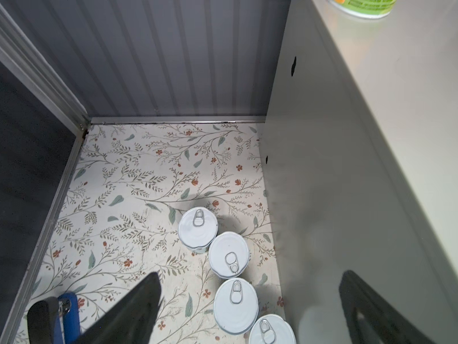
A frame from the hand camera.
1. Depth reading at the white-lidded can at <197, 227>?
Depth: 36.8 cm.
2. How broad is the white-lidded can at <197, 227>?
Best guess: 7.4 cm.
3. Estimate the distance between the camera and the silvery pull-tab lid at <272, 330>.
Maybe 30.6 cm.
